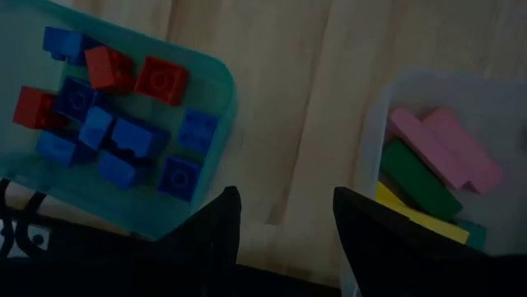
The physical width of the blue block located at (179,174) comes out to 0.030 m.
